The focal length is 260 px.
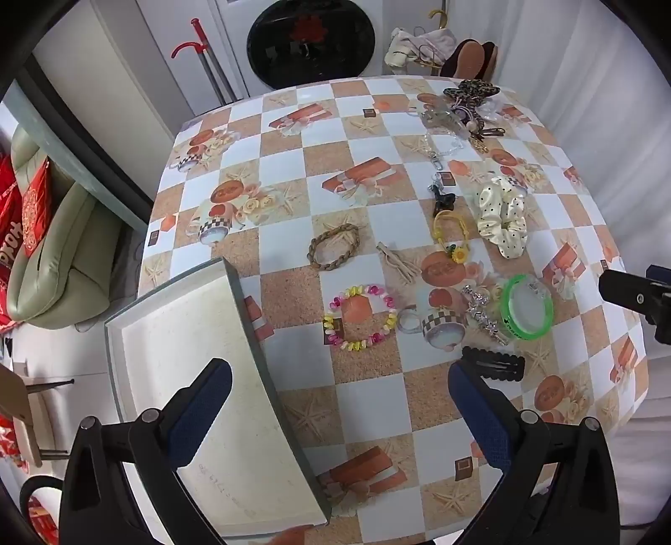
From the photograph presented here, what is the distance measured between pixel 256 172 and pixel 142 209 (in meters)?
0.884

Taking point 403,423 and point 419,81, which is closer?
point 403,423

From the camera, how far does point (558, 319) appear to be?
23.7 cm

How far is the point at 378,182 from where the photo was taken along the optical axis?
1.022ft

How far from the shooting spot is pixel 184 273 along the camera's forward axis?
25.7 cm

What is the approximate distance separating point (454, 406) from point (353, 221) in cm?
23.2

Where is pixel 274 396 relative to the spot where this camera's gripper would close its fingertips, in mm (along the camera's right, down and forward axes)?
(-61, 69, 93)

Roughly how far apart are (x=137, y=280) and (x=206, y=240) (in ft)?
3.258

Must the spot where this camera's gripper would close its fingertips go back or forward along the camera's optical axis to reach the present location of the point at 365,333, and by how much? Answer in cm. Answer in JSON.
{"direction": "forward", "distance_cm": 12.4}

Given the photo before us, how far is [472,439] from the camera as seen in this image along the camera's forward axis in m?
0.208

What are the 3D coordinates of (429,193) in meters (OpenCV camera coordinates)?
(0.116, -0.119, 0.302)

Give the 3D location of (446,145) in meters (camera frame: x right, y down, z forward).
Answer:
(0.164, -0.215, 0.329)

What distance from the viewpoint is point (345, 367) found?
245 mm

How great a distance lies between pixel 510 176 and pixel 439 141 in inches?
4.87

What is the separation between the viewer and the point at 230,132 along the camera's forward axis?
371mm

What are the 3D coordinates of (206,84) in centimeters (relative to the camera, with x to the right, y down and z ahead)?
(-54.8, -83.5, 72.2)

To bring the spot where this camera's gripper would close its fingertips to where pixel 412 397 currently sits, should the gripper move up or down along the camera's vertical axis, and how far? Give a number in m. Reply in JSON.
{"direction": "down", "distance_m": 0.074}

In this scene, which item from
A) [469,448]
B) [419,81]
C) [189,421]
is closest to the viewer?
[189,421]

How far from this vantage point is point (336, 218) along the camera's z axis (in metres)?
0.298

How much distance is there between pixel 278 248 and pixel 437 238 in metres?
0.183

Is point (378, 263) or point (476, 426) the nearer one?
point (476, 426)

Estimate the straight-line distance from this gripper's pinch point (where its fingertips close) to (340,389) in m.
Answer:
0.127

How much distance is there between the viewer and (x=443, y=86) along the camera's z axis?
0.381 metres

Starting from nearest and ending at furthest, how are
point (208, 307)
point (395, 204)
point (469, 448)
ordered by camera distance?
point (469, 448), point (208, 307), point (395, 204)

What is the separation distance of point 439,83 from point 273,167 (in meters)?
0.397

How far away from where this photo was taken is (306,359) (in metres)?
0.251
